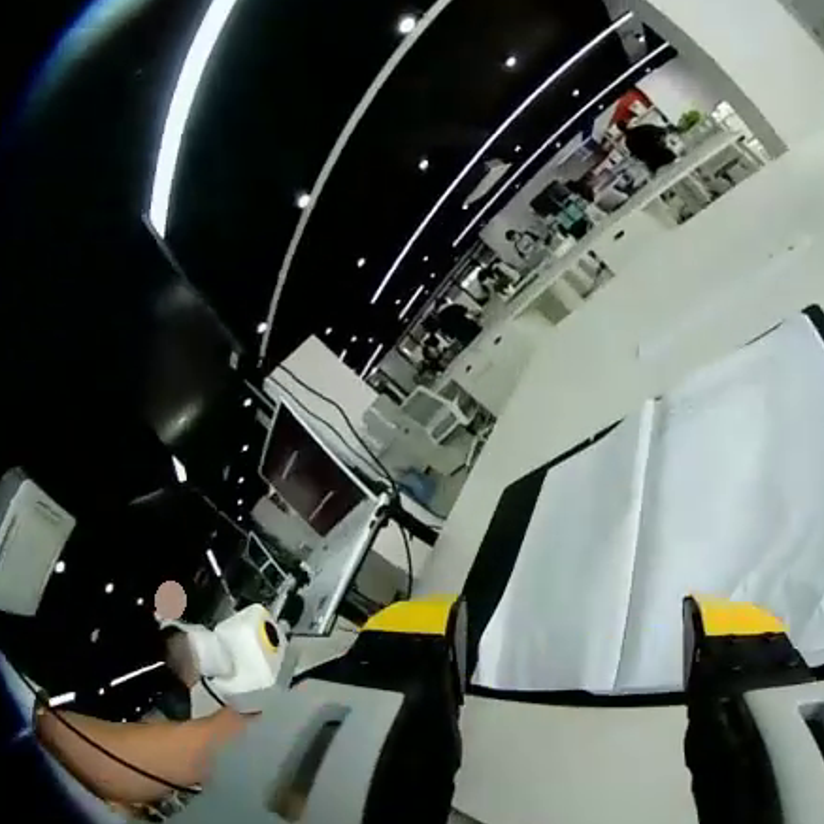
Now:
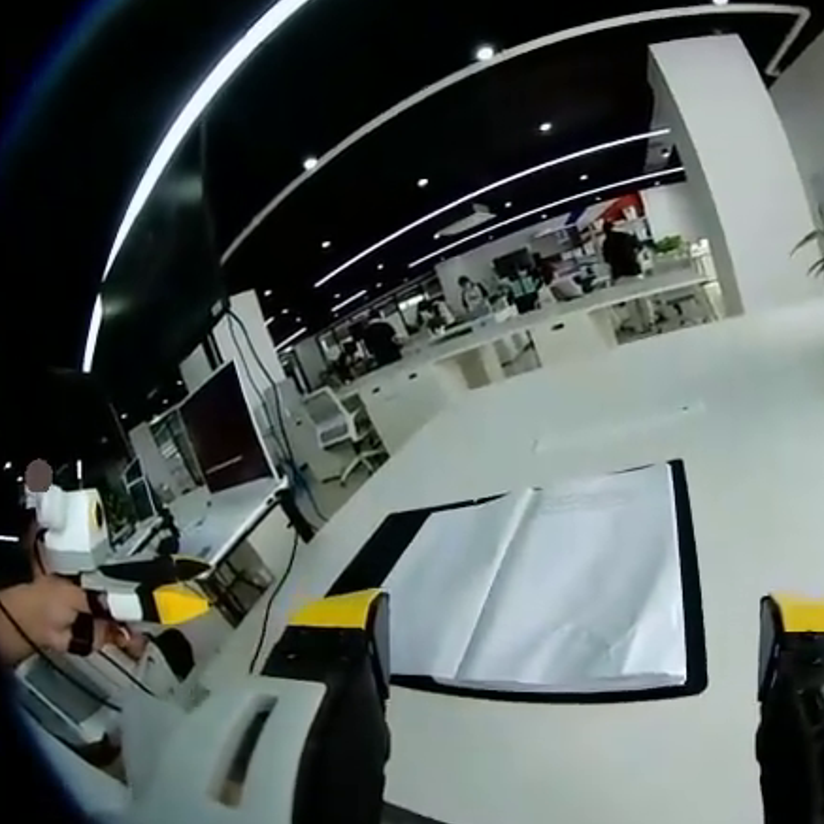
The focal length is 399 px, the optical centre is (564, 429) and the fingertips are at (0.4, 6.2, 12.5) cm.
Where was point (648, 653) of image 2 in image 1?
out of view
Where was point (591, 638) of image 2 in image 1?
[789, 589]
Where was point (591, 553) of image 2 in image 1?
[751, 456]
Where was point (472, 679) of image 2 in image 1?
[638, 683]
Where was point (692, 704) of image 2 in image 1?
out of view
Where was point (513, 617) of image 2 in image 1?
[675, 580]
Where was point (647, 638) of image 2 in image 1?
out of view
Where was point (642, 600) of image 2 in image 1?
out of view
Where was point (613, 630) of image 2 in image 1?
[820, 570]
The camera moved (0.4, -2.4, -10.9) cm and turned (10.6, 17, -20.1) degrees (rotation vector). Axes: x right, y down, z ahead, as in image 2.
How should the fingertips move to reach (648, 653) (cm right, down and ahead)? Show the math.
Match in image 1: out of view, so can't triangulate
Depth ≈ 24.6 cm
Right of the camera ≈ 5.9 cm
Down from the camera ≈ 15.9 cm
Offset = (right, down, depth) - fingertips = (5.9, 15.9, 24.6) - (0.4, 6.2, 12.5) = (5.5, 9.7, 12.1) cm
Between the fingers? no
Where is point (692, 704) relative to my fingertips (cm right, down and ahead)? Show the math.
Match in image 1: out of view, so can't triangulate
Depth ≈ 20.9 cm
Right of the camera ≈ 8.5 cm
Down from the camera ≈ 18.3 cm
Offset = (right, down, depth) - fingertips = (8.5, 18.3, 20.9) - (0.4, 6.2, 12.5) = (8.1, 12.1, 8.4) cm
Between the fingers? no
